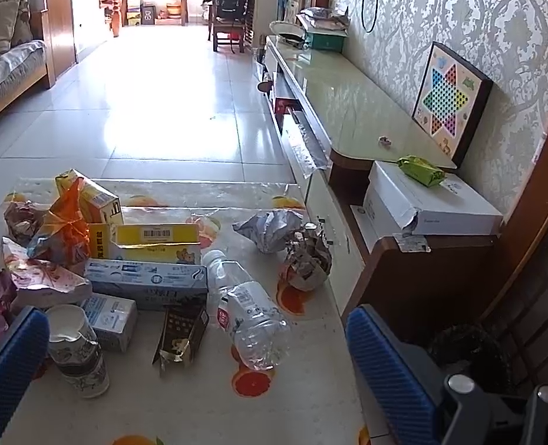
the spot at pixel (388, 195) vs the small table seen at (201, 437), which is further away

spot at pixel (388, 195)

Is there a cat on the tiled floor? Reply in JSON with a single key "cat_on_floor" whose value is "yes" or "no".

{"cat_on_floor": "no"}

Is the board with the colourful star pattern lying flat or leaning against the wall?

Leaning against the wall

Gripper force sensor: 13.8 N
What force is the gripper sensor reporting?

13.8 N

How far from the paper cup seen at (77, 352) is the blue-white carton seen at (148, 278)? (in centimeters)

12.9

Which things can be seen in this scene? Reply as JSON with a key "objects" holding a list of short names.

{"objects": ["clear plastic bottle", "yellow boxes", "blue-grey box", "crumpled wrappers", "cylindrical container", "table", "white box", "green packet", "star-patterned board", "long counter", "tiled floor", "chair"]}

From where this photo was taken, how far away is the paper cup seen at (77, 352)? (in centimeters)

28.3

How far does the camera sit from the dark sachet seen at (180, 337)? (in centimeters)

37.7

